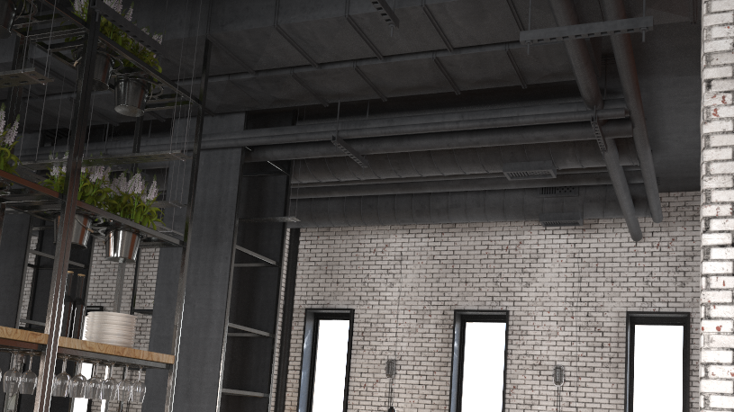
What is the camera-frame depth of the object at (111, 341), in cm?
565.7
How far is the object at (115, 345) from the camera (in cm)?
565.1
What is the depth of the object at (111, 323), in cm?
567.5
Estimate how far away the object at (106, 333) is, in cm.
566.6
